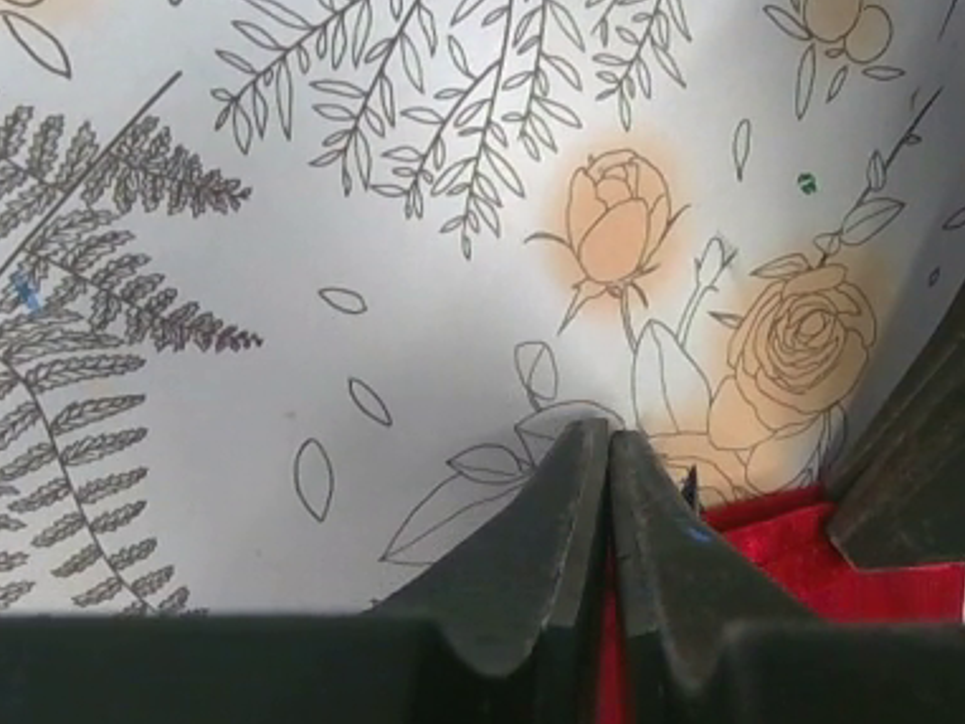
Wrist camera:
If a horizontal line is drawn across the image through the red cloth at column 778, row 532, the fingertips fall above it.
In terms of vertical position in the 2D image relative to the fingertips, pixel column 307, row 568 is further down.
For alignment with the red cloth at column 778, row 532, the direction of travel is right.
